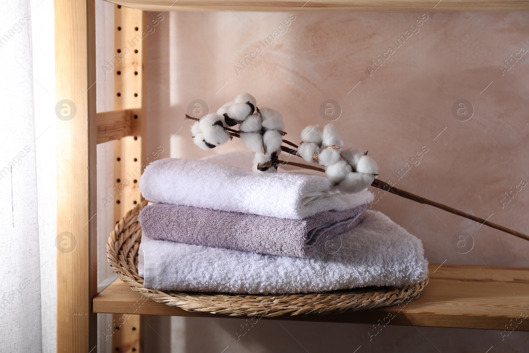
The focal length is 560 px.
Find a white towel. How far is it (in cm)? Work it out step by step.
Pixel: (290, 274)
Edges: (140, 272), (424, 257)
Span in the image = √((424 - 140)² + (272 - 257)²) = 284 px
Actual span ≈ 33.6 cm
Distance from the camera = focal length · actual span / span in the image = 560 · 33.6 / 284 = 66.3 cm
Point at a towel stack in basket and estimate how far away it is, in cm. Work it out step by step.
Pixel: (265, 233)
Edges: (140, 214), (422, 254)
Span in the image = √((422 - 140)² + (254 - 214)²) = 285 px
Actual span ≈ 34.3 cm
Distance from the camera = focal length · actual span / span in the image = 560 · 34.3 / 285 = 67.4 cm
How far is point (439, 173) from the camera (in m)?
0.879
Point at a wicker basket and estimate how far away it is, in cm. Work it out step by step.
Pixel: (244, 301)
Edges: (109, 262), (414, 296)
Span in the image = √((414 - 109)² + (296 - 262)²) = 307 px
Actual span ≈ 35.6 cm
Distance from the camera = focal length · actual span / span in the image = 560 · 35.6 / 307 = 64.9 cm
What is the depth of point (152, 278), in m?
0.643
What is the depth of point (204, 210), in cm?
70.0
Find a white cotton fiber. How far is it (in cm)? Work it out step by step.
Pixel: (355, 182)
Edges: (338, 188), (374, 177)
Span in the image = √((374 - 338)² + (188 - 177)²) = 38 px
Actual span ≈ 4.4 cm
Distance from the camera = focal length · actual span / span in the image = 560 · 4.4 / 38 = 64.8 cm
